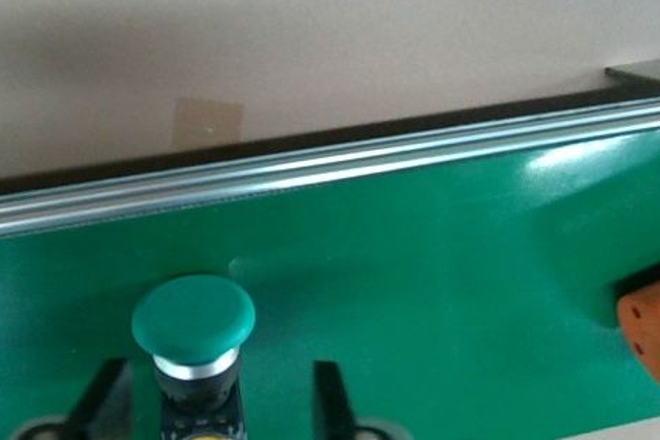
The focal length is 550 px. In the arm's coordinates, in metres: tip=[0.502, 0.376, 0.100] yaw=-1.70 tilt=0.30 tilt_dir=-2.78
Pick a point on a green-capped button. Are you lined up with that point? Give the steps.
Green-capped button: pixel (191, 318)
Spot straight below the gripper: (223, 371)
Offset right in the picture ≈ -0.009 m
Offset up in the picture ≈ 0.015 m
Picture right, in the arm's axes = (cos(yaw), sin(yaw)) = (cos(-1.70), sin(-1.70)) = (-0.129, -0.992)
Picture up, in the arm's axes = (-sin(yaw), cos(yaw)) = (0.992, -0.129)
Move = offset right * picture right + offset up * picture up = -0.009 * (-0.129, -0.992) + 0.015 * (0.992, -0.129) = (0.016, 0.007) m
New position = tip + move = (0.502, 0.376) + (0.016, 0.007) = (0.518, 0.383) m
Length of the move = sqrt(0.016^2 + 0.007^2) = 0.017 m
Lined up (within 0.02 m)? 0.017 < 0.02, so yes
